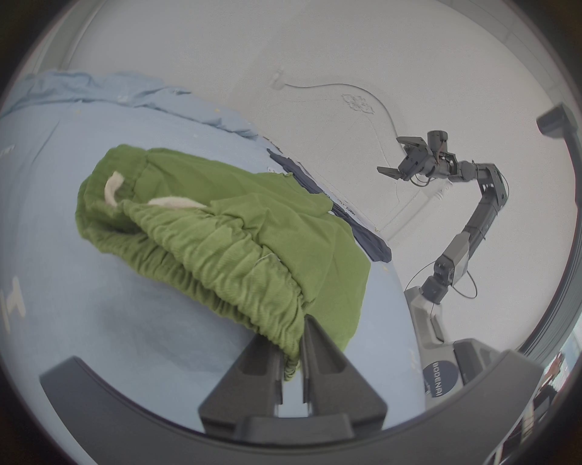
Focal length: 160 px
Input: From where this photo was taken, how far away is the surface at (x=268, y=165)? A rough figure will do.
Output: about 49 centimetres
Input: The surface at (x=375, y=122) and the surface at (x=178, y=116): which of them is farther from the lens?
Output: the surface at (x=375, y=122)
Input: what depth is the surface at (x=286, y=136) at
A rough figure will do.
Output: about 98 centimetres
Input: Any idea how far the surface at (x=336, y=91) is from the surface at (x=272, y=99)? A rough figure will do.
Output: about 48 centimetres
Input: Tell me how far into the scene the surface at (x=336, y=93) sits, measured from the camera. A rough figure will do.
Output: about 76 centimetres
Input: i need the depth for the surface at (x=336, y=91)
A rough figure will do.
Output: about 76 centimetres
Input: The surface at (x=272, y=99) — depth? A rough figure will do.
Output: about 96 centimetres
